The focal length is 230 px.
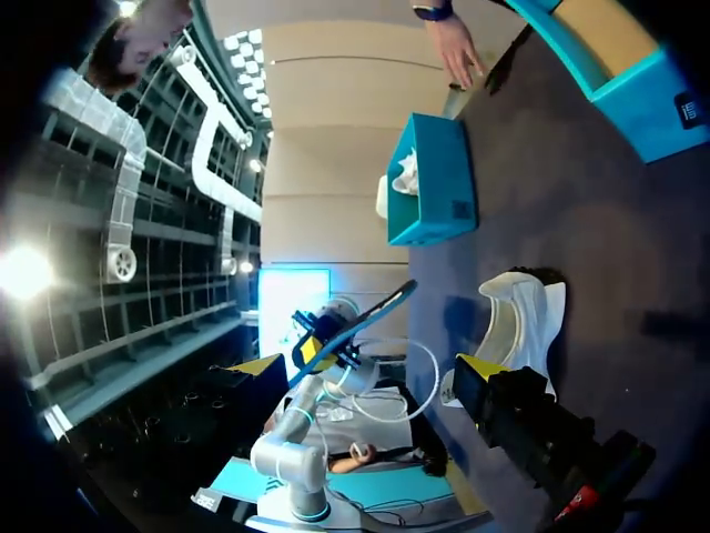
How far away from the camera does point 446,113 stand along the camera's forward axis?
1.977 m

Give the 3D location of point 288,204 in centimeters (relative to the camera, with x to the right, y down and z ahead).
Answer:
(-78.5, -65.0, 207.8)

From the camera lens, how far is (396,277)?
89.09 inches

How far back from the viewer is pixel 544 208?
0.914 ft

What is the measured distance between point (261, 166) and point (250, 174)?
0.397 metres

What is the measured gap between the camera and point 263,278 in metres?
1.899

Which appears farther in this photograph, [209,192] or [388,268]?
[209,192]

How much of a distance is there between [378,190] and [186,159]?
4319 mm

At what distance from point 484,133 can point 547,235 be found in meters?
0.286

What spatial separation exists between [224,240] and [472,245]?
6.195 m

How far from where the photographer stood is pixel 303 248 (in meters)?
2.133

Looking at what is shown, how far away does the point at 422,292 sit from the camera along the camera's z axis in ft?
2.892

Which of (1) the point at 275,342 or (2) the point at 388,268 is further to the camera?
(2) the point at 388,268

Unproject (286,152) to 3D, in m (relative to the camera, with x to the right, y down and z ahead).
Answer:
(-0.845, -1.203, 2.015)

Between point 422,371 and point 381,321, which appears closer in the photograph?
point 422,371

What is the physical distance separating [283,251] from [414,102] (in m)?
1.976

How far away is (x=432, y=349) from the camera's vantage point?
760 millimetres

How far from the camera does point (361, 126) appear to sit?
208.3 centimetres

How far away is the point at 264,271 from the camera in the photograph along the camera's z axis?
1905 millimetres

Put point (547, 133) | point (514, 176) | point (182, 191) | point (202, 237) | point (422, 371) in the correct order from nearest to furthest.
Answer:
point (547, 133)
point (514, 176)
point (422, 371)
point (182, 191)
point (202, 237)

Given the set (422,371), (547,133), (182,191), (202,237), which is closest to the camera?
(547,133)

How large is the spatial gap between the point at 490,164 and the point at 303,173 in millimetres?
2021

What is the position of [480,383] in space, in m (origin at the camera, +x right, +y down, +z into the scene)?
(0.042, 0.042, 0.075)
